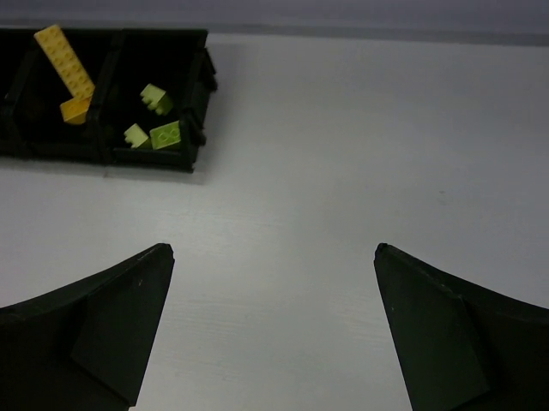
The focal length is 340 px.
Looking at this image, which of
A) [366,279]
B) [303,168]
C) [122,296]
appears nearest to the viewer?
[122,296]

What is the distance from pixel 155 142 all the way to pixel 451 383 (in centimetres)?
43.3

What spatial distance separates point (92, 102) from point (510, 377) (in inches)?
18.31

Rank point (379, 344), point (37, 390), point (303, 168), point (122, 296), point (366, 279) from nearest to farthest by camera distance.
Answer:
point (37, 390) < point (122, 296) < point (379, 344) < point (366, 279) < point (303, 168)

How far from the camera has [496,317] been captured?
6.8 cm

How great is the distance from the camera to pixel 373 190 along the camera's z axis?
1.360 ft

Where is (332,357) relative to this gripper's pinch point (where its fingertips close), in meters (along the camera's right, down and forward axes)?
(0.065, 0.143, 0.211)

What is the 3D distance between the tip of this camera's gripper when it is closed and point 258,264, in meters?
0.258

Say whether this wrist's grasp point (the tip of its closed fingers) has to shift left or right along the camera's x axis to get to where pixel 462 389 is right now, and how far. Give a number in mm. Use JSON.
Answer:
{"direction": "right", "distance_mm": 45}

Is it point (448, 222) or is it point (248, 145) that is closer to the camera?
point (448, 222)

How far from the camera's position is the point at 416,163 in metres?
0.419

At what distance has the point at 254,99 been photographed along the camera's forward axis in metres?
0.478

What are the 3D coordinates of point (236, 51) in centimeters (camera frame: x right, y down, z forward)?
(-5.3, -23.2, 51.1)

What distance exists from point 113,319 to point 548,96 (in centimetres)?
54.8

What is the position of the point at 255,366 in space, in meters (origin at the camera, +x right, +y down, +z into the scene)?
(-0.018, 0.177, 0.366)

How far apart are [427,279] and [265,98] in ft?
1.373

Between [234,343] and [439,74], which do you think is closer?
[234,343]

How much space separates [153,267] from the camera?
0.131 metres

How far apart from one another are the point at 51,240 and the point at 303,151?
0.355 m

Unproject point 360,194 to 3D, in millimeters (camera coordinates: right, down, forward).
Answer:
(109, -12, 415)

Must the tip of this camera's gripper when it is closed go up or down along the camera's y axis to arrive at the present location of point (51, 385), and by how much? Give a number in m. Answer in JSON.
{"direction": "down", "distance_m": 0.018}

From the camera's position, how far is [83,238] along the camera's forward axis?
44.0 centimetres

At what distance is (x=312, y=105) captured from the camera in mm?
464

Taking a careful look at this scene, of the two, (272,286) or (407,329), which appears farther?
(272,286)

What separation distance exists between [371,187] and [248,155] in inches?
6.42

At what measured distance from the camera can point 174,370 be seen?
375 mm

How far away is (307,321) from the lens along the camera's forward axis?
37.5 cm
